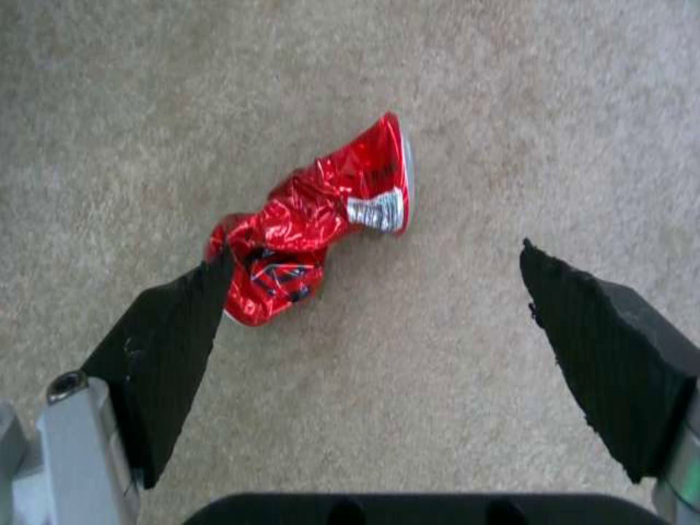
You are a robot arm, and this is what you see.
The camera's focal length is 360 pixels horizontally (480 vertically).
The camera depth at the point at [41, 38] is 0.291 m.
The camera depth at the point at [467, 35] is 0.260 m.
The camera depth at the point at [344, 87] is 0.263 m.
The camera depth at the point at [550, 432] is 0.214 m.
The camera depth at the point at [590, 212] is 0.233 m.
